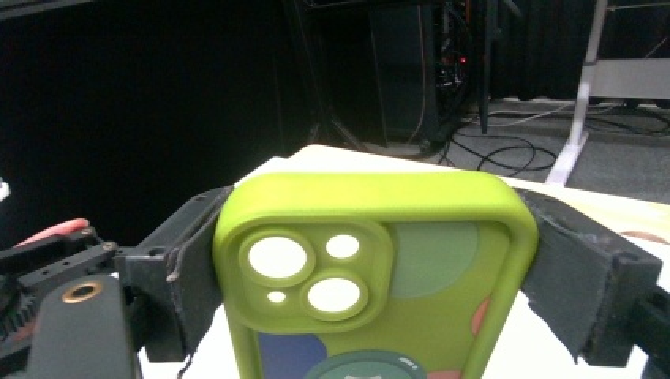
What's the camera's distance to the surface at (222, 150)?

Depth: 1303mm.

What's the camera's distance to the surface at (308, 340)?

Depth: 88mm.

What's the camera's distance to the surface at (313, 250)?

Depth: 75mm.

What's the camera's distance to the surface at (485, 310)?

Depth: 87mm.

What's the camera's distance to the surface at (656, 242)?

Depth: 338mm.

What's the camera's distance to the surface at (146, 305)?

Depth: 66mm.

